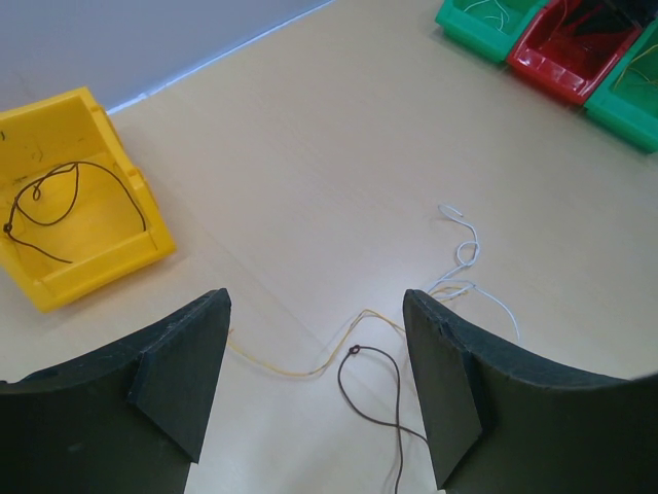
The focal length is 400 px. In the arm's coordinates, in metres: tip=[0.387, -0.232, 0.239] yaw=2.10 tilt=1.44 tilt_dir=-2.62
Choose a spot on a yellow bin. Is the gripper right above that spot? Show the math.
Yellow bin: at (80, 218)
Where the gripper would land: (305, 410)
Offset right in the image ≈ -0.228 m
Offset up in the image ≈ 0.174 m
Image right, in the arm's axes = (cos(yaw), sin(yaw)) = (cos(2.10), sin(2.10)) = (-0.505, 0.863)
Image up, in the arm's axes = (-sin(yaw), cos(yaw)) = (-0.863, -0.505)
Move = offset right · image right + offset up · image up = -0.228 · (-0.505, 0.863) + 0.174 · (-0.863, -0.505) = (-0.035, -0.285) m
Goal = tip + move = (0.387, -0.232) + (-0.035, -0.285) = (0.352, -0.517) m
Distance to move = √((-0.035)² + (-0.285)²) = 0.287 m
Lined up (within 0.02 m)? 0.287 ≥ 0.02, so no
